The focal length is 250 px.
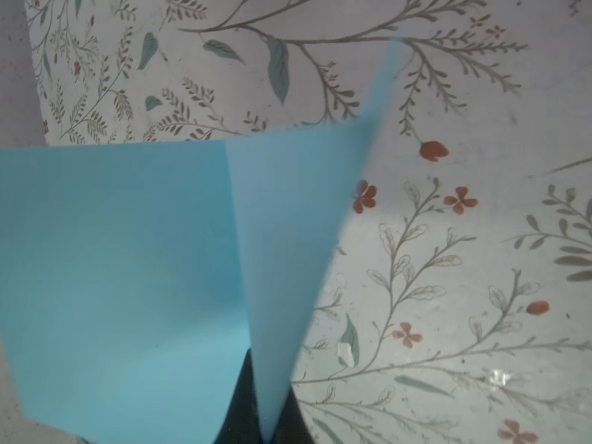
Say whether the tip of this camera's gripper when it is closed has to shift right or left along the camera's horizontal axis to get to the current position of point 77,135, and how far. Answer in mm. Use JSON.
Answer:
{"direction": "left", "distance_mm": 240}

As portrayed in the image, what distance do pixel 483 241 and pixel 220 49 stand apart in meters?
0.193

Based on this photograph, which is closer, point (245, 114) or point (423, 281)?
point (423, 281)

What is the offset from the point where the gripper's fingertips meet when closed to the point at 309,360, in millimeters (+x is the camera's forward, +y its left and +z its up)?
(89, -21, -44)

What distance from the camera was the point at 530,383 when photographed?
136 millimetres

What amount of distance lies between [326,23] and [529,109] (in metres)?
0.104

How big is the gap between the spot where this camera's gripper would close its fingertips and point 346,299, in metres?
0.084

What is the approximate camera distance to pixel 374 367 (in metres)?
0.165

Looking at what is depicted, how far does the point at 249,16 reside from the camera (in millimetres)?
158

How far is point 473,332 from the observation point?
0.141 m

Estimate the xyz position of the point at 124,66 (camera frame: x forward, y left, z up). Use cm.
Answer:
(20.9, 15.8, 13.5)

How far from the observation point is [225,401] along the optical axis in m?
0.113

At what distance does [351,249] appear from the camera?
0.158 m

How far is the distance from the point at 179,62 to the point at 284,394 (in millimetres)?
219

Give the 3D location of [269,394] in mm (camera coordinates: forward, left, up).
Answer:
(73, 8, -48)

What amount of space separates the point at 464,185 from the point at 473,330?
0.071 m

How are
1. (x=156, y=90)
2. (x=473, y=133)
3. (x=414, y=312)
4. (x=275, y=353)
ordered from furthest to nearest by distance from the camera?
(x=156, y=90), (x=414, y=312), (x=473, y=133), (x=275, y=353)

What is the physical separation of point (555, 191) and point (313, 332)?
142mm

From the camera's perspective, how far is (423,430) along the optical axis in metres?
0.159

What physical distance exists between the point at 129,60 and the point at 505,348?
0.327 metres

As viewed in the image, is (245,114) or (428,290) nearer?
(428,290)

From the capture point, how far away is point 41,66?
0.869ft

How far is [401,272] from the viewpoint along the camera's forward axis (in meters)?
0.149

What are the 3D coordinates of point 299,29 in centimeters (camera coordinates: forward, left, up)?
(14.8, -0.1, 10.7)

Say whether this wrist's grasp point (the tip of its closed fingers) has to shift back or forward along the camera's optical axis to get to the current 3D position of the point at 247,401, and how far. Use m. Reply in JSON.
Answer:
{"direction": "back", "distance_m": 0.028}

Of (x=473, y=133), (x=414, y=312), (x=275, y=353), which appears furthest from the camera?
(x=414, y=312)

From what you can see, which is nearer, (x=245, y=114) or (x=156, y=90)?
(x=245, y=114)
